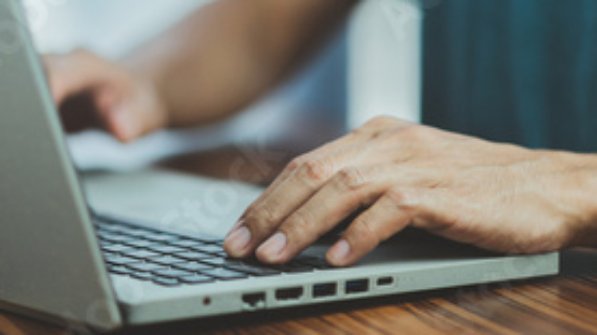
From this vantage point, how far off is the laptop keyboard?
approx. 943 millimetres

